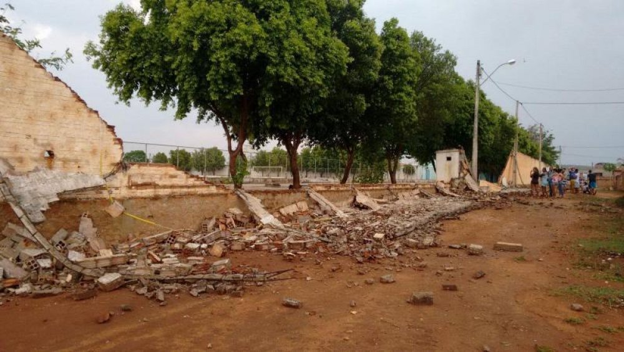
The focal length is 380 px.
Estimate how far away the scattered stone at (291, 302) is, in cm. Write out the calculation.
Edges: (281, 301), (302, 305)
Real size ≈ 29.7 cm
Size in pixels = sqrt((302 - 281)^2 + (305 - 301)^2) = 21 px
Depth = focal length * real size / size in pixels = 380 * 29.7 / 21 = 537.4 cm
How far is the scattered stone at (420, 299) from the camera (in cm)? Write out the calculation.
Edges: (407, 300), (433, 300)
Real size ≈ 38.0 cm
Size in pixels = 433 - 407 = 26 px
Depth = focal length * real size / size in pixels = 380 * 38.0 / 26 = 555.4 cm
